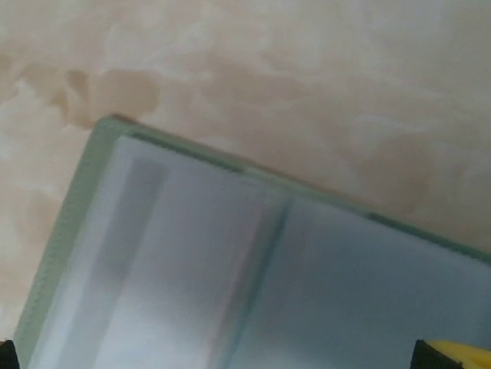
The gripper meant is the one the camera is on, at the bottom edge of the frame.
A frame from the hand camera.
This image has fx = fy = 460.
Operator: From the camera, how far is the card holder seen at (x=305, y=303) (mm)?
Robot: Maybe 144 millimetres.
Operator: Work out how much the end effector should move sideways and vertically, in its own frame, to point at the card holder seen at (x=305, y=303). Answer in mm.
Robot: You'd move 29 millimetres right and 22 millimetres down.
